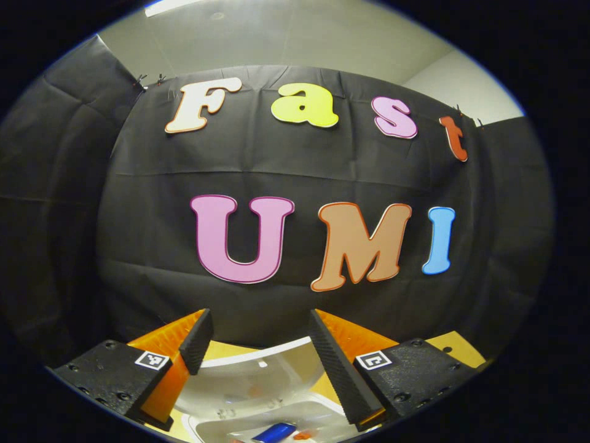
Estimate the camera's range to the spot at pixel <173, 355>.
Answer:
Around 2.4 in.
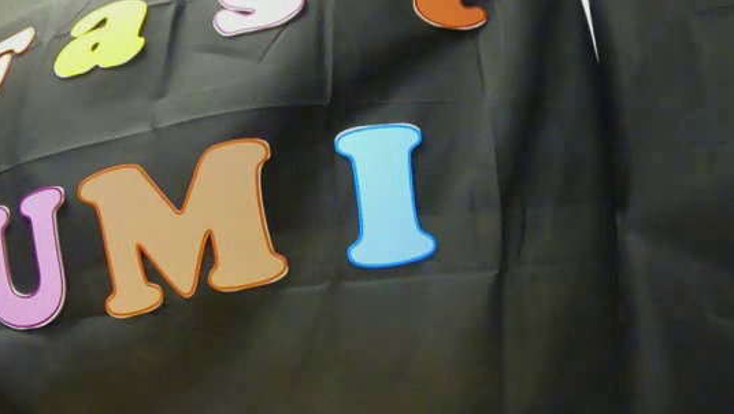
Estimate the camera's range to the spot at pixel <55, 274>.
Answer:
Around 29.6 in.
